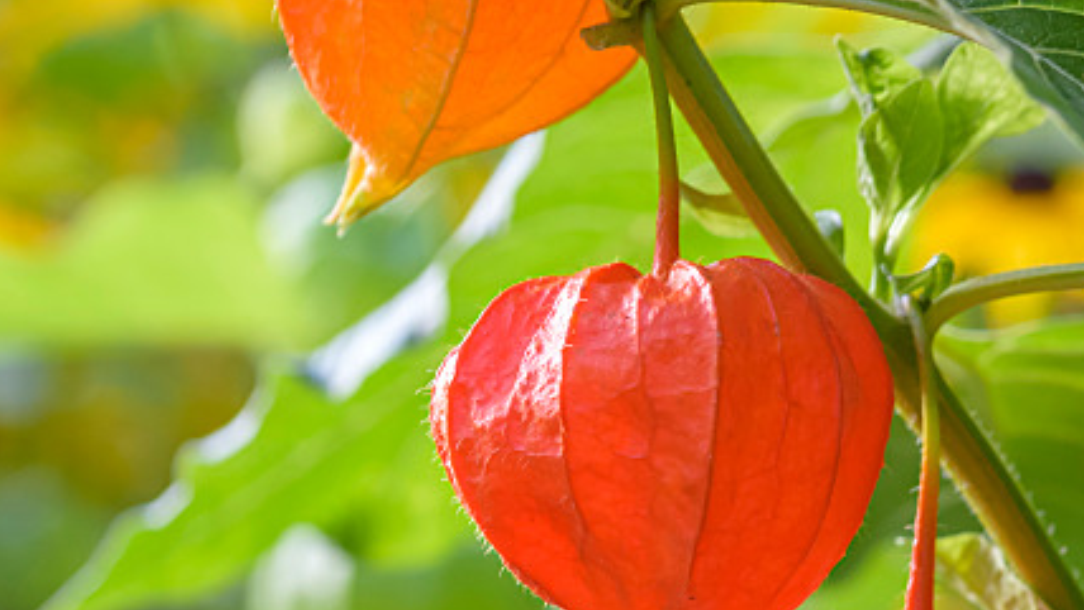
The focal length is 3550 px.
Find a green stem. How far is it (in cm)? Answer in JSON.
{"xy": [814, 251], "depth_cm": 37.1}
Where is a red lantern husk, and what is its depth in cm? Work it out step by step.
Location: (669, 446)
Edges: (449, 466), (887, 426)
Apparent size = sqrt((887 - 449)**2 + (466 - 426)**2) = 440 px
Real size ~ 4.3 cm
Depth = focal length * real size / apparent size = 3550 * 4.3 / 440 = 34.7 cm
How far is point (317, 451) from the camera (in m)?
0.523
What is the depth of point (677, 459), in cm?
34.7
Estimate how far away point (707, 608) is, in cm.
35.5
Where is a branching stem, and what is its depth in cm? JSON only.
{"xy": [1080, 279], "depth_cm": 41.5}
